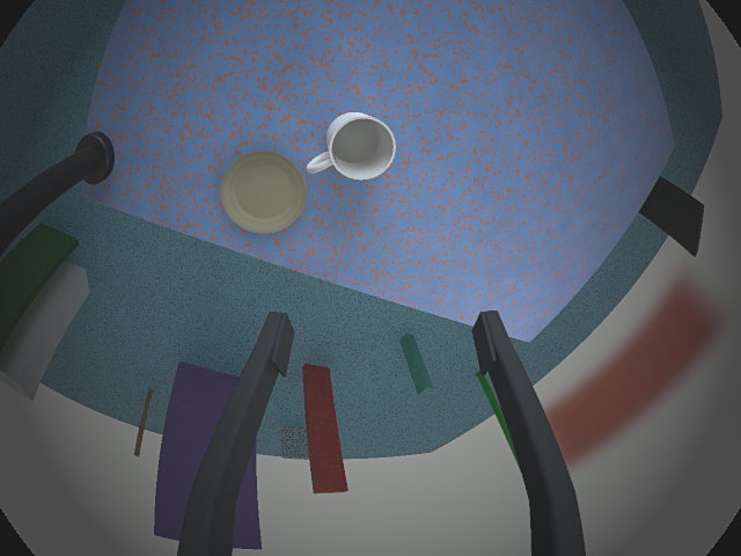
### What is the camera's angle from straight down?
40 degrees

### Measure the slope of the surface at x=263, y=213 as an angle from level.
2 degrees

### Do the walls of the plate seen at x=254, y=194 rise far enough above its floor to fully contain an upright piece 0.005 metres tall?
yes

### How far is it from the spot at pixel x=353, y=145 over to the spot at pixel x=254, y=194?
0.168 metres

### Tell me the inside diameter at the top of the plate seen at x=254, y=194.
0.133 metres

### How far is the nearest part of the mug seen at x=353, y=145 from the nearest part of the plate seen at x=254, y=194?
0.024 metres

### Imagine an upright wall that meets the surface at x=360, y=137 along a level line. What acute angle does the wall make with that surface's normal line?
0 degrees

